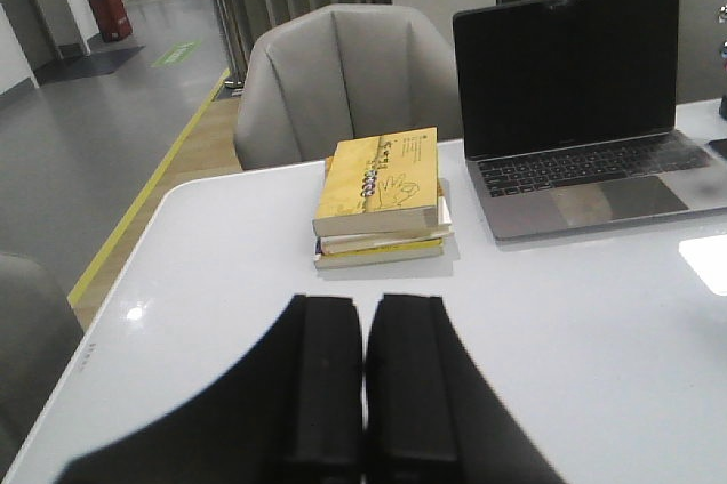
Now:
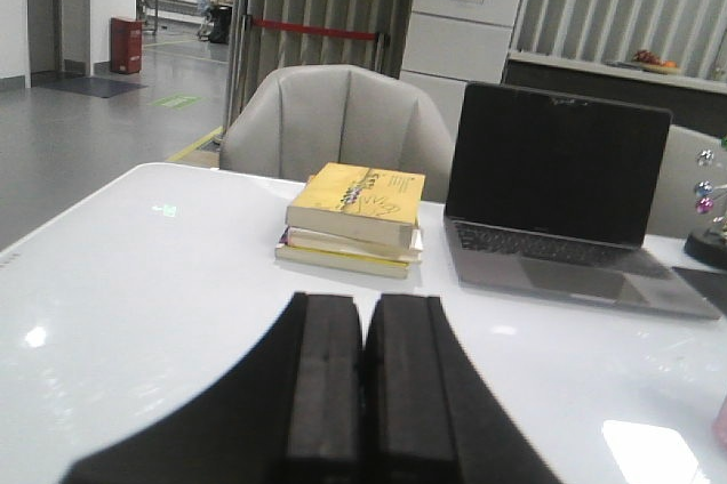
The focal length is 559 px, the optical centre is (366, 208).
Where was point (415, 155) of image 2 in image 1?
[423, 84]
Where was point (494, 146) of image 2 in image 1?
[497, 75]
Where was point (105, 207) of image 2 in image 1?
[152, 258]
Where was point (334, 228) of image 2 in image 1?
[362, 228]
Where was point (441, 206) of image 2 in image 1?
[460, 142]
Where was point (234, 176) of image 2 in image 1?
[256, 175]
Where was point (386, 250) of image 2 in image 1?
[417, 233]
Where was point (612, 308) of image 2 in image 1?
[651, 222]
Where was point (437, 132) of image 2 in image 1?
[437, 50]
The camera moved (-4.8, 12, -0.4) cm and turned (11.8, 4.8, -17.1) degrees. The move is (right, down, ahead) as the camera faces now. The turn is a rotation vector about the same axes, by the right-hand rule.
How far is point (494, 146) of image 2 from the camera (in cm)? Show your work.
In image 1: (497, 75)
Lens distortion: small
Without the rotation = (497, 75) rotated by (-11.8, -4.8, 17.1) degrees = (462, 228)
Shift in y = 228 - 146 = 82 px
Pixels from centre = 228 - 208 = 20 px
Depth = (focal length * move down - pixels from centre * move ahead) / shift = (559 * 12 - 20 * (-0.4)) / 82 = (6708 - (-8)) / 82 = 6716 / 82 = 81.9 cm
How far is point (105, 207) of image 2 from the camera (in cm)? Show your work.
In image 1: (152, 258)
Lens distortion: small
Without the rotation = (152, 258) rotated by (-11.8, -4.8, 17.1) degrees = (66, 302)
Shift in y = 302 - 207 = 95 px
Pixels from centre = 302 - 208 = 94 px
Depth = (focal length * move down - pixels from centre * move ahead) / shift = (559 * 12 - 94 * (-0.4)) / 95 = (6708 - (-37.6)) / 95 = 6745.6 / 95 = 71.0 cm
